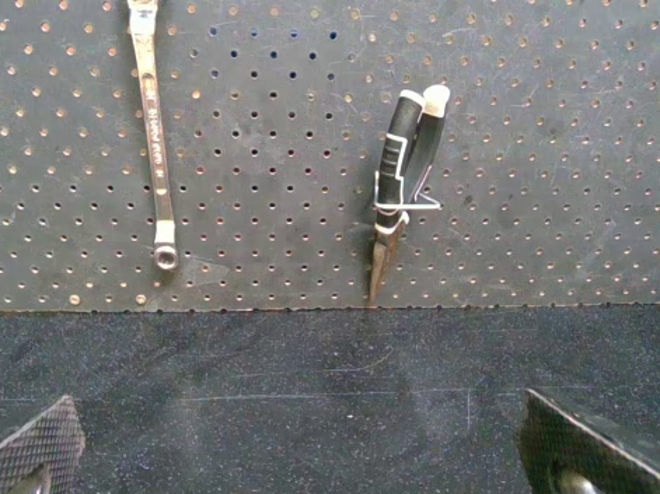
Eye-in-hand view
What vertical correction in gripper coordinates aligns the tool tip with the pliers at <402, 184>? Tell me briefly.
It's 2.5 cm down.
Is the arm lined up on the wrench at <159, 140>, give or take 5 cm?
No.
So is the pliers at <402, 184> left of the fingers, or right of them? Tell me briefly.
Going by the photo, right.
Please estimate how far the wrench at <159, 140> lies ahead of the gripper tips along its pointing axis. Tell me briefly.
About 23.0 cm along the axis.
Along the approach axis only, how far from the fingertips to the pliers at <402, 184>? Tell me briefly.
24.3 cm or so.
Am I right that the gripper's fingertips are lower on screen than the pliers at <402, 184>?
Yes.
